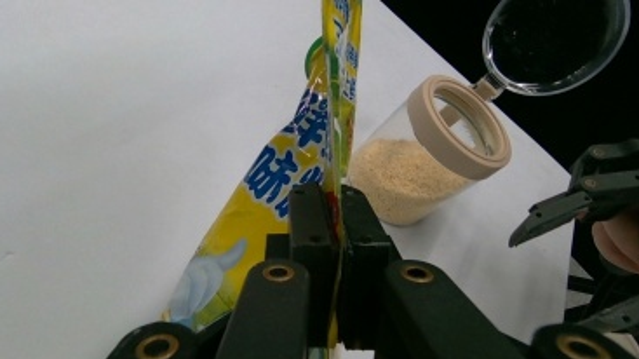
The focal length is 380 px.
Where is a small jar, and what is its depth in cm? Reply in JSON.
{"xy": [437, 147], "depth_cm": 24.0}
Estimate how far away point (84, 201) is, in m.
0.210
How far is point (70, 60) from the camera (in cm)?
25.0
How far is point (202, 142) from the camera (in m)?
0.266
